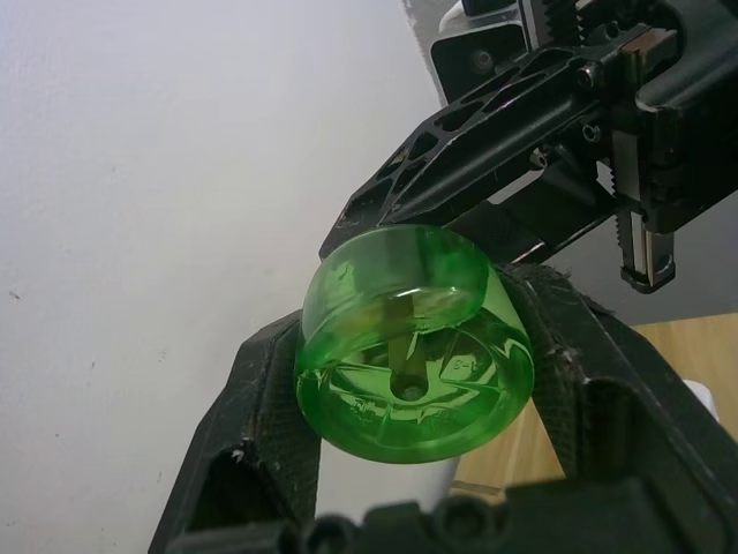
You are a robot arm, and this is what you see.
how wide is the green bottle, more than 2.3 centimetres?
A: No
B: Yes
B
The green bottle is how far from the camera?
A: 17.7 centimetres
B: 37.1 centimetres
C: 77.9 centimetres
D: 8.4 centimetres
D
